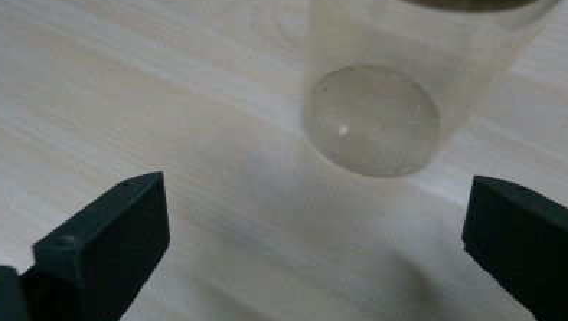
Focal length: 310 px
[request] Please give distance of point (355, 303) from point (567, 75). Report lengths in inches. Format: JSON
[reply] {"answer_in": 6.2}
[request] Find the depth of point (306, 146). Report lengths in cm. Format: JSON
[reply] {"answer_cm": 13.3}
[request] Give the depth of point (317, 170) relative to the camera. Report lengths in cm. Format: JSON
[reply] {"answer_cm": 12.7}
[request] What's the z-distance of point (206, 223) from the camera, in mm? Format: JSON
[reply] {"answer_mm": 116}
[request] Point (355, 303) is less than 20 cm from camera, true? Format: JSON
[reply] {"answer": true}
